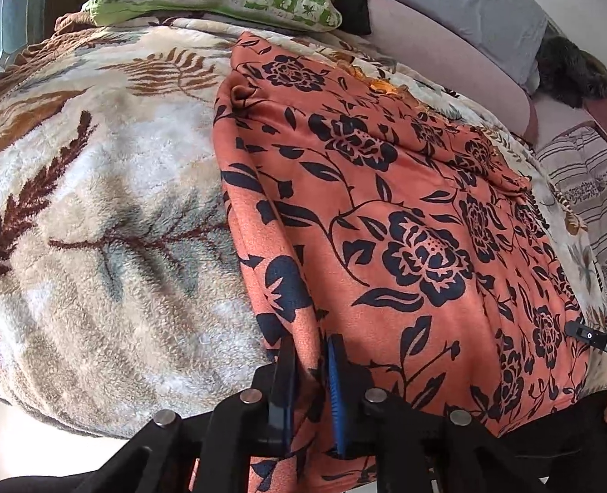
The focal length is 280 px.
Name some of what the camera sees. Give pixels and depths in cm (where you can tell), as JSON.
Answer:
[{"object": "grey pillow", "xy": [473, 8]}, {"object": "striped cushion", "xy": [600, 195]}, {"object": "fluffy cream blanket", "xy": [96, 212], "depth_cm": 11.7}]

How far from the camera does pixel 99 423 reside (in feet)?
0.270

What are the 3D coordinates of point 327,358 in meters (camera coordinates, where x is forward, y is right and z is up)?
(0.106, 0.009, -0.045)

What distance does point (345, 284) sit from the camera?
14.4cm

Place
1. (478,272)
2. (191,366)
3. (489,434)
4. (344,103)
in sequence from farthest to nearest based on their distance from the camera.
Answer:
(344,103) > (478,272) > (191,366) > (489,434)

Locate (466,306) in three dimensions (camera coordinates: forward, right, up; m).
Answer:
(0.153, 0.104, -0.036)

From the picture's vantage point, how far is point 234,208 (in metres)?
0.133

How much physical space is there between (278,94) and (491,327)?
0.246 metres

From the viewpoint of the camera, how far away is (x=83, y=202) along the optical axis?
4.62 inches

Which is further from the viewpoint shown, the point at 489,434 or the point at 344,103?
the point at 344,103

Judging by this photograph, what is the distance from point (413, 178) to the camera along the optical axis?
0.226 meters

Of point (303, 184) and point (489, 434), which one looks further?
point (303, 184)

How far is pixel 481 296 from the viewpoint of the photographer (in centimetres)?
15.7

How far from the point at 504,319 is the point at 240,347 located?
20.1cm

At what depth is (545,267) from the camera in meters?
0.263

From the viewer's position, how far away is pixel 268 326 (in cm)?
11.4

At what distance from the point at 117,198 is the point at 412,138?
26.1 centimetres

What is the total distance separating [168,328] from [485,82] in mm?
916
